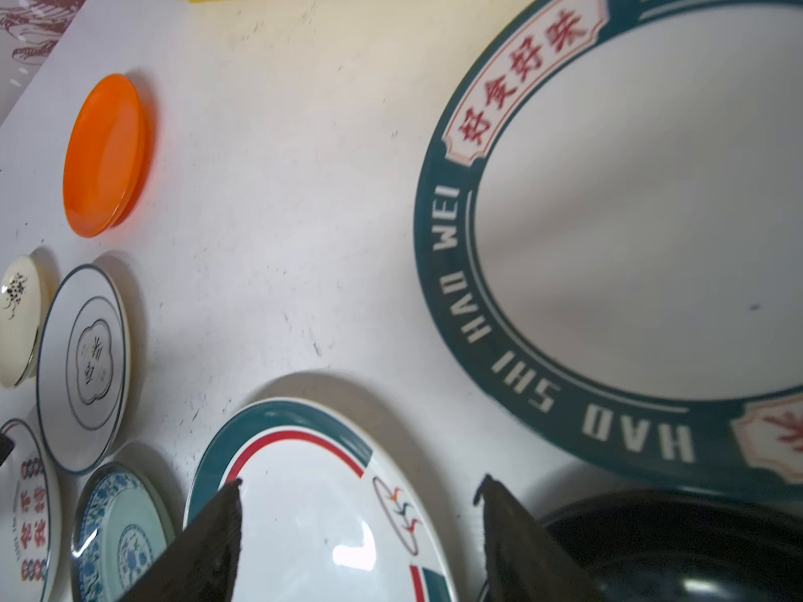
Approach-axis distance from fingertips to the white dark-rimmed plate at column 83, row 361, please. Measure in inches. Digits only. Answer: 8.5
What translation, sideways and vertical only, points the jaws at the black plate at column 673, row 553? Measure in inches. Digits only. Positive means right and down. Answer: [4.0, 1.2]
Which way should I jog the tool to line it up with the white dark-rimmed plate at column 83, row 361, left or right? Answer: left
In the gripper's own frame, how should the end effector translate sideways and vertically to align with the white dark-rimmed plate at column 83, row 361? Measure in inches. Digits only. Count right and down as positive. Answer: [-11.0, 4.5]
